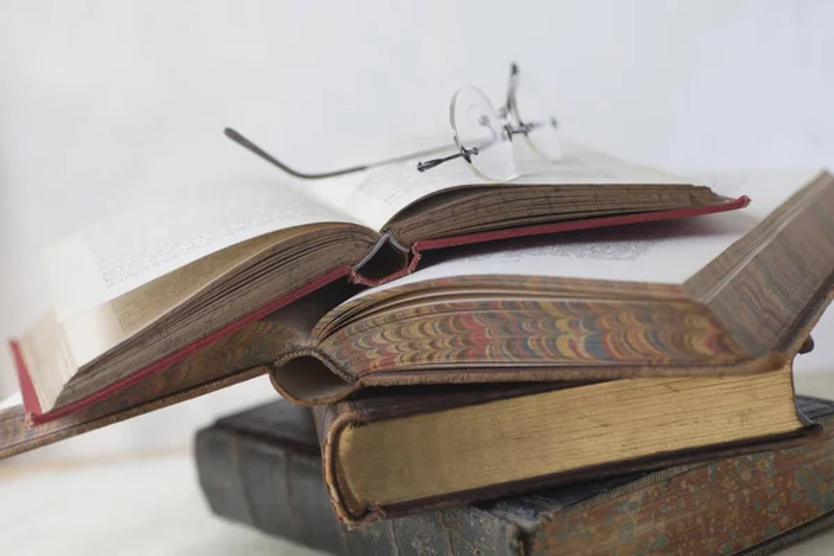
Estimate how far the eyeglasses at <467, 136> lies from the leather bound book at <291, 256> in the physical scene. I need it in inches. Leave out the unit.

4.9

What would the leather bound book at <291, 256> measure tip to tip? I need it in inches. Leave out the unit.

11.3

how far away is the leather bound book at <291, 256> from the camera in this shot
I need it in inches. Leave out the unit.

23.4

